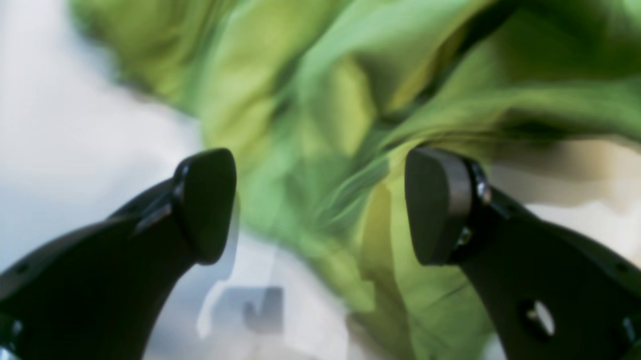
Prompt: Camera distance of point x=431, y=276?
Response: 0.140 meters

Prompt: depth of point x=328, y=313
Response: 0.158 meters

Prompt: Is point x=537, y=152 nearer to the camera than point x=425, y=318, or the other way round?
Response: point x=425, y=318

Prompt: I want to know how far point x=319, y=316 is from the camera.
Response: 0.157 meters

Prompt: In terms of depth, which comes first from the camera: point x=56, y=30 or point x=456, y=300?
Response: point x=456, y=300

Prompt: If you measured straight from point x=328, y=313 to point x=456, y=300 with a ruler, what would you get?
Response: 0.070 meters

